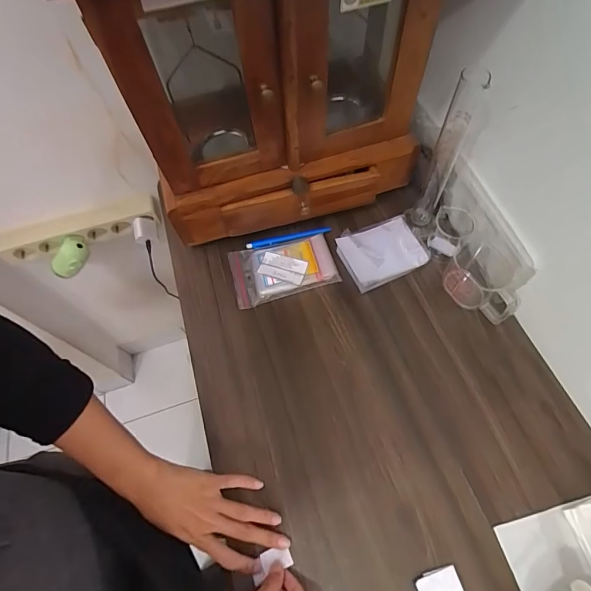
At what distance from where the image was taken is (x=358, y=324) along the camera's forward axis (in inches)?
22.18

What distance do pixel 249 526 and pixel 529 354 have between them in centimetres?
41.0

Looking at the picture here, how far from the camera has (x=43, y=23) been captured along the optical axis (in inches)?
17.45

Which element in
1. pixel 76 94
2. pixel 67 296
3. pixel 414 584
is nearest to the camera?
pixel 414 584

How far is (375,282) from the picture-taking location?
1.787 ft

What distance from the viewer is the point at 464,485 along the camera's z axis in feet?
1.518

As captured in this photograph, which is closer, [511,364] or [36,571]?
[36,571]

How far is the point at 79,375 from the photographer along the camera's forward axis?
1.255 ft

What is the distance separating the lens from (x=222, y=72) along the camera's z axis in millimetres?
525

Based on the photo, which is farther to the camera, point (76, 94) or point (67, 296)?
point (67, 296)

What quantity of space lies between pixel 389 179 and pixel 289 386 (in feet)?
1.152

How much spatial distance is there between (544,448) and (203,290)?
1.595 ft

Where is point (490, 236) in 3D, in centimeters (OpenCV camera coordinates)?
(26.6, -8.2, 52.2)

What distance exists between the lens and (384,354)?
541 millimetres

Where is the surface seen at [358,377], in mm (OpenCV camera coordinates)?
(85, 107, 528)

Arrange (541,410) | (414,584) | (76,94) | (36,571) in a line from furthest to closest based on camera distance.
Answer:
(76,94)
(541,410)
(414,584)
(36,571)

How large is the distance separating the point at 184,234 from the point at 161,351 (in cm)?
87.7

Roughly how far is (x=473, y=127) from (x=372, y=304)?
0.272 m

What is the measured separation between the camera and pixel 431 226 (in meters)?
0.603

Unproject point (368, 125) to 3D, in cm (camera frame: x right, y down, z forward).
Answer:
(10.1, -23.4, 51.0)

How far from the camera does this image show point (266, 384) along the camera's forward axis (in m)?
0.532

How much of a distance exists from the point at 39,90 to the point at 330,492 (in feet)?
2.271

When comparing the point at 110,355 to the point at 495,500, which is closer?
the point at 495,500
